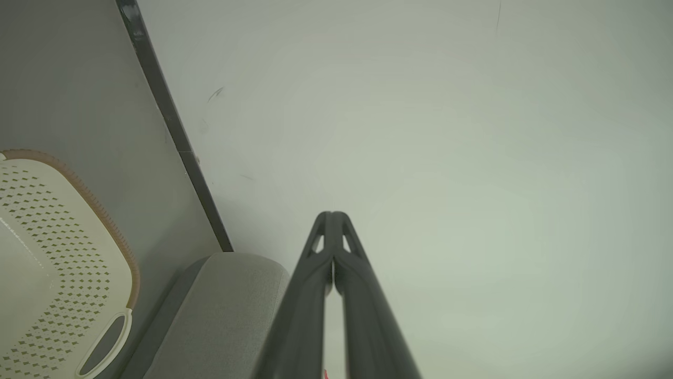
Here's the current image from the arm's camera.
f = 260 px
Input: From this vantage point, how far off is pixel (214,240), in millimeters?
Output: 1020
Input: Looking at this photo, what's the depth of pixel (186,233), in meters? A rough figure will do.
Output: 0.85
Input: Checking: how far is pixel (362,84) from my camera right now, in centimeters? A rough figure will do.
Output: 68
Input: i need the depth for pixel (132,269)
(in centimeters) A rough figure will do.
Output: 42
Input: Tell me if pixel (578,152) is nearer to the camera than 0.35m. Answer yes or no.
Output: No
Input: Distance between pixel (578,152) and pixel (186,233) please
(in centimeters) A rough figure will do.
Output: 125
